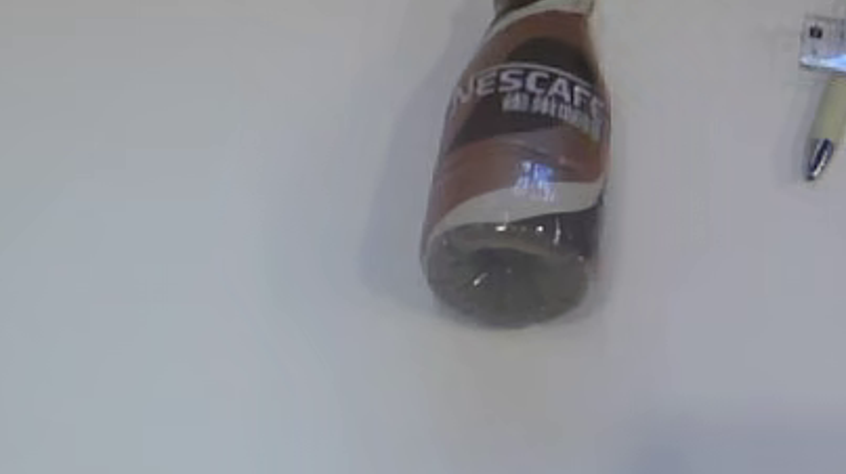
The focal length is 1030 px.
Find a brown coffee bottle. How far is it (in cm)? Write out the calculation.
Position in the image: (519, 181)
Opposite edges: (450, 110), (608, 136)
Apparent size = √((608 − 450)² + (136 − 110)²) = 160 px
Real size ≈ 5.2 cm
Depth = focal length × real size ÷ apparent size = 1030 × 5.2 ÷ 160 = 33.5 cm
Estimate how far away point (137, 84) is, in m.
0.413
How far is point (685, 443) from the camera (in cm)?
34.0
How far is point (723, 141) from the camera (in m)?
0.397
